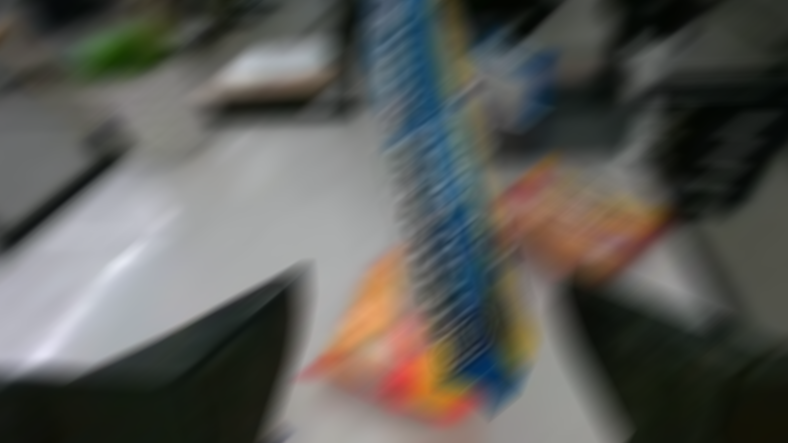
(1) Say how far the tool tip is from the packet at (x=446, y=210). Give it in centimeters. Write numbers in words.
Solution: Three centimetres
